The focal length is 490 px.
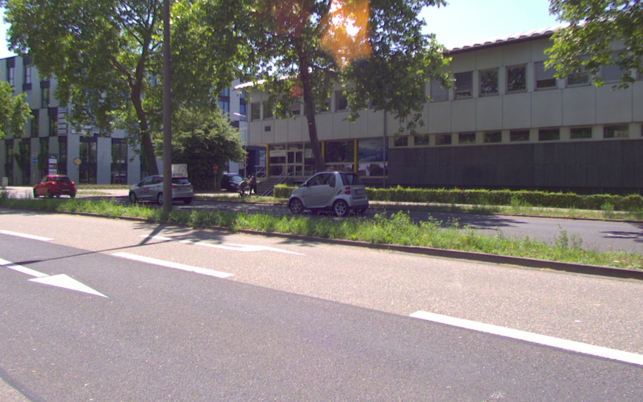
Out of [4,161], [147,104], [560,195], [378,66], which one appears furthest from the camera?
[4,161]

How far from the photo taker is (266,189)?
119 feet

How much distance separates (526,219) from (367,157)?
1872 centimetres

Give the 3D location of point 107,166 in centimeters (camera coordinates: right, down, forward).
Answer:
(-2895, -455, 6453)

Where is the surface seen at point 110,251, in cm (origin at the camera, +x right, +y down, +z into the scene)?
(-413, 96, 947)

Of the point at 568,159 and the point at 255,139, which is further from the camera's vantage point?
the point at 255,139

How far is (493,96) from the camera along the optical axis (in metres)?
27.5

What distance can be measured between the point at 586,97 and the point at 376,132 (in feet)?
40.6

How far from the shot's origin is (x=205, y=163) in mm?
44992

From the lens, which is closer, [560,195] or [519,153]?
[560,195]

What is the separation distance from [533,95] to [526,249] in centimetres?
2032

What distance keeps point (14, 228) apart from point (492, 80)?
27354 mm

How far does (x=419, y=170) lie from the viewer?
31.0 meters

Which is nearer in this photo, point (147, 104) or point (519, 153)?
point (519, 153)

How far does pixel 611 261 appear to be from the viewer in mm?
7615

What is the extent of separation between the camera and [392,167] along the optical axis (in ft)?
106

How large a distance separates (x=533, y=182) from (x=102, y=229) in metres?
22.1

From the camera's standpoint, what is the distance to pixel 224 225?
12.9 metres

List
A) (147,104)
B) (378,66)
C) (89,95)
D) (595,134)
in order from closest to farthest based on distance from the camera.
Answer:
(378,66)
(595,134)
(89,95)
(147,104)

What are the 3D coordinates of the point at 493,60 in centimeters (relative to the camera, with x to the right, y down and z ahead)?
(965, -766, 2732)

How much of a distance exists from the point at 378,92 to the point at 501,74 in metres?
11.0

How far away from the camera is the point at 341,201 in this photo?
16586 millimetres

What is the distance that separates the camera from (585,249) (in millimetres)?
8307
